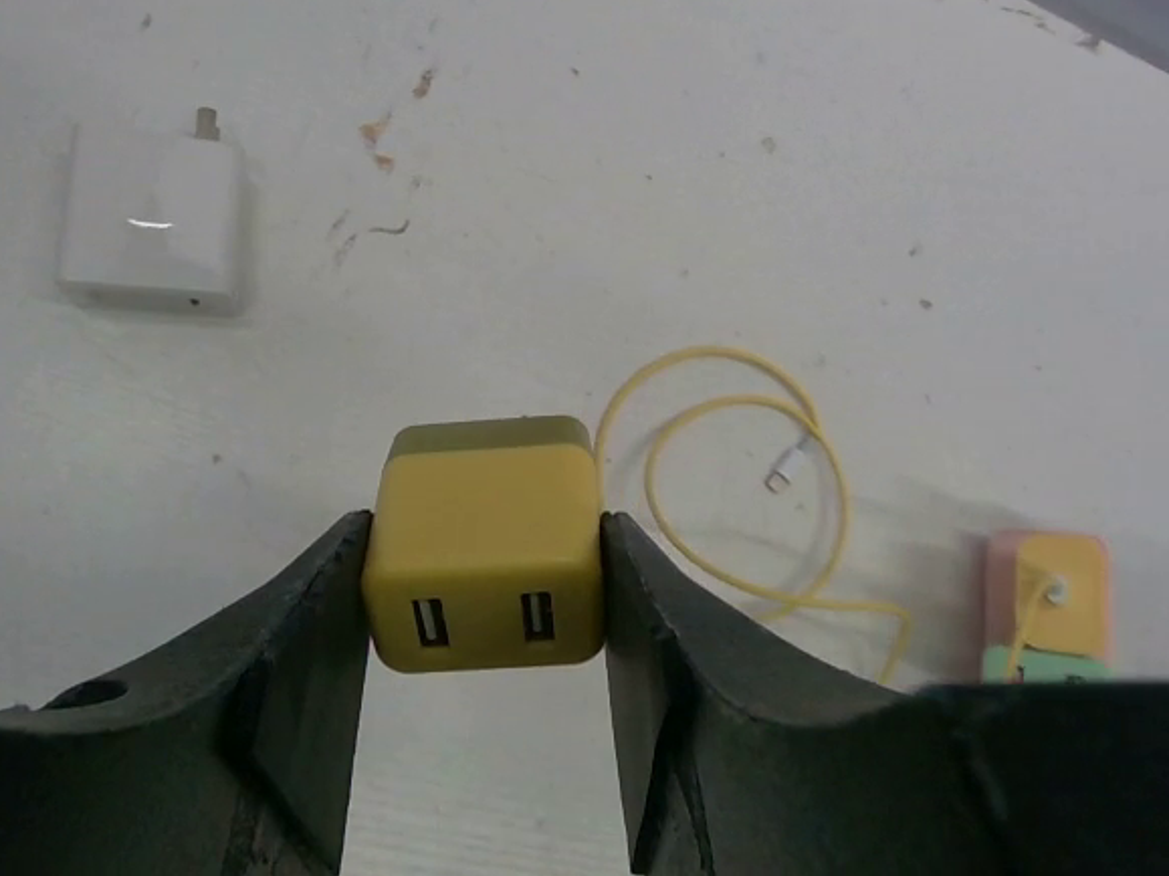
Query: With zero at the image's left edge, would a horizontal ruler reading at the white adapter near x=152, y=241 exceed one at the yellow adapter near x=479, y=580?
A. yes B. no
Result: B
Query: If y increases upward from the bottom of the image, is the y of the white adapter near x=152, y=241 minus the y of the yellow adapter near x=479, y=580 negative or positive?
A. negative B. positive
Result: B
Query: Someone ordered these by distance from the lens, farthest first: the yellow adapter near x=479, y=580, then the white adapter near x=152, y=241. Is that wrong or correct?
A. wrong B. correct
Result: A
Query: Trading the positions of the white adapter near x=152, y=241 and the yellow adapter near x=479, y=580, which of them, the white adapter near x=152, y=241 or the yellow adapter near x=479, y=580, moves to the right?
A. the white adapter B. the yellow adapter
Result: A
